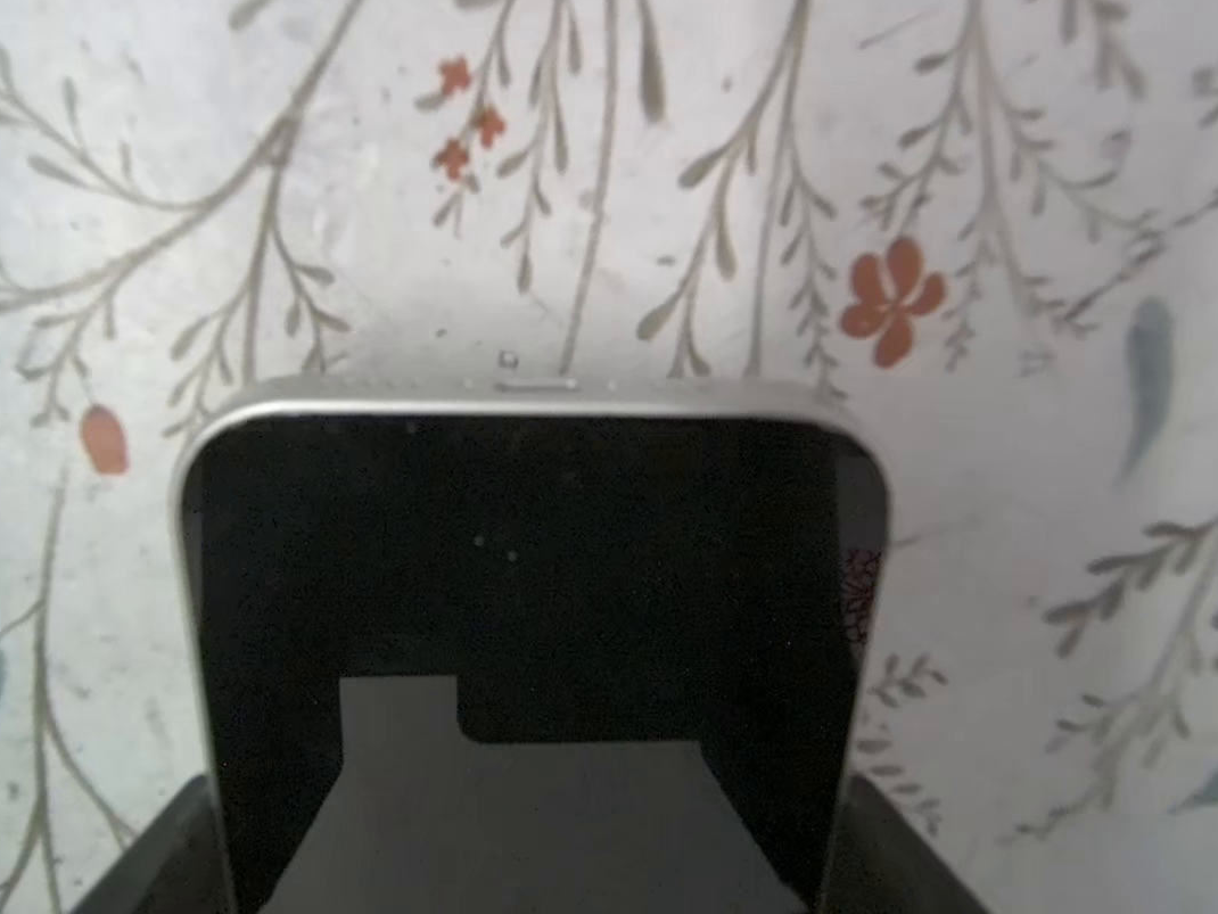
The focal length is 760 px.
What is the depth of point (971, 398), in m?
0.104
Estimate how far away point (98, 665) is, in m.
0.103
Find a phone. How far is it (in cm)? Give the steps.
Pixel: (534, 595)
Opposite edges: (208, 733), (848, 733)
Size in the image = 848 − 208 = 640 px
Real size ≈ 7.0 cm
Distance = focal length × real size / size in the image = 760 × 7.0 / 640 = 8.3 cm
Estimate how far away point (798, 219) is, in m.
0.096
